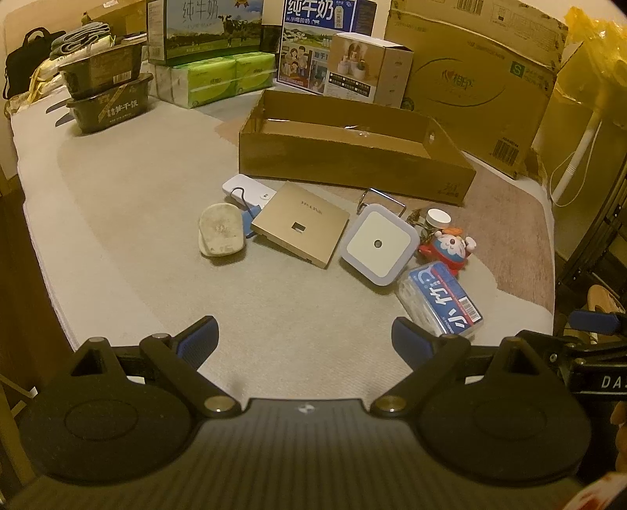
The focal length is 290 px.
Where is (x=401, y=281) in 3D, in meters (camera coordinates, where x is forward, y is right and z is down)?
(0.268, 0.091, 0.031)

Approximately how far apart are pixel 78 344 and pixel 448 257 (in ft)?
1.204

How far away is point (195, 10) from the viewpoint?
440 millimetres

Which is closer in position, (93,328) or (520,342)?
(520,342)

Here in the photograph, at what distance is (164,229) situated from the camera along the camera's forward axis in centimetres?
29.9

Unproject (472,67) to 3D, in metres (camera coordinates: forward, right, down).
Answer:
(0.450, 0.348, -0.379)

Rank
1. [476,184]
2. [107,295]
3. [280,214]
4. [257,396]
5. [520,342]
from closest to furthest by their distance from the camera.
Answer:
[520,342], [257,396], [107,295], [280,214], [476,184]

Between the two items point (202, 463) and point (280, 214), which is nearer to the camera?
point (202, 463)

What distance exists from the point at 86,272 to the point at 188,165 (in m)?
0.218

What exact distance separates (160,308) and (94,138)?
45.3 centimetres

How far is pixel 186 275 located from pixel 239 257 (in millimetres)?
57

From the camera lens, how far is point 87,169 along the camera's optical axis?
0.368m

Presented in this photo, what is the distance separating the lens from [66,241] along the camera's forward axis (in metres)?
0.264

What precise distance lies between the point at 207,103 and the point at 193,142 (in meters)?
0.200

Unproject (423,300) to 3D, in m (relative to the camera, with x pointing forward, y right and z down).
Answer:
(0.245, 0.105, 0.046)

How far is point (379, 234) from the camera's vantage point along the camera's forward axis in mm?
271

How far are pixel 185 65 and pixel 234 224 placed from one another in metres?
0.472

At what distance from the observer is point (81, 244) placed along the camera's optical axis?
266 mm

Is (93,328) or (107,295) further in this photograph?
(107,295)

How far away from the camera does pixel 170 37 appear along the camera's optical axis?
1.467 ft

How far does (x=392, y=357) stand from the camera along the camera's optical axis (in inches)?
9.15

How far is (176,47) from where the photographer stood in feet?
1.561

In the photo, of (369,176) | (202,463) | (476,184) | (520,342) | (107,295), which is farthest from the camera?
(476,184)
